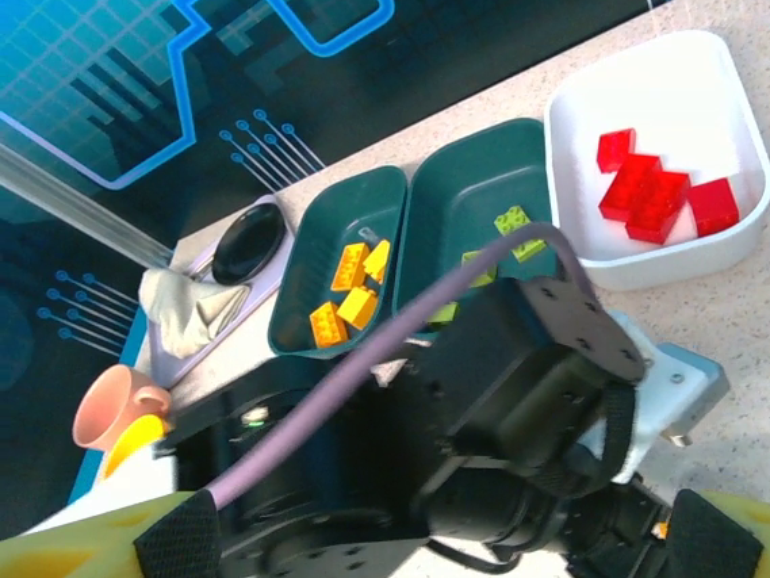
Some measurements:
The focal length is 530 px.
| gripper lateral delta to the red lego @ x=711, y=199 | right: 22 cm |
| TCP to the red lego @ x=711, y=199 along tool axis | 36 cm |
